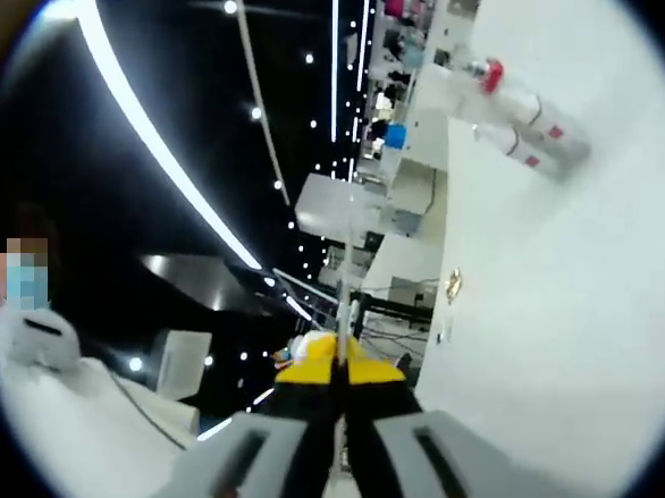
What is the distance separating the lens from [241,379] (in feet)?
14.272

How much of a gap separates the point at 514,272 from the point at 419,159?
276.2 cm

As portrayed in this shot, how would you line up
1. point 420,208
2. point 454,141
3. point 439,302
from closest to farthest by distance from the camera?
point 439,302
point 454,141
point 420,208

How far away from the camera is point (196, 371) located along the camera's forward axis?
2.378 metres

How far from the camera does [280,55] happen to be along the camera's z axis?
8.592ft

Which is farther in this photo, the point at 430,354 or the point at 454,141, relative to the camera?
the point at 454,141

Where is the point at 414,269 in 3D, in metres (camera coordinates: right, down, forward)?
(0.698, 0.173, 1.937)

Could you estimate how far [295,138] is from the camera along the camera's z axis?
13.515 feet

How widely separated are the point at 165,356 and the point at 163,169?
71.43 inches

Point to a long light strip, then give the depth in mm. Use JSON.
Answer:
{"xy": [158, 142], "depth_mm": 1286}

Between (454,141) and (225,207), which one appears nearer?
(454,141)

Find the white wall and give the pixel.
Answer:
[566, 356]

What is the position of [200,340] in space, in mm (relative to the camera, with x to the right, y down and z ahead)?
(-1616, 1109, 2416)

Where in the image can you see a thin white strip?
[345, 276]

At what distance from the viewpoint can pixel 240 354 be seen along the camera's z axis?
13.645 feet

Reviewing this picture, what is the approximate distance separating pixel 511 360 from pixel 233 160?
131.68 inches

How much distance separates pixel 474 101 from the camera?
0.180 m

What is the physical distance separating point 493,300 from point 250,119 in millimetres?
3420

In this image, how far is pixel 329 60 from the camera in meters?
3.845

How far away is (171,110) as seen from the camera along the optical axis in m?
1.616
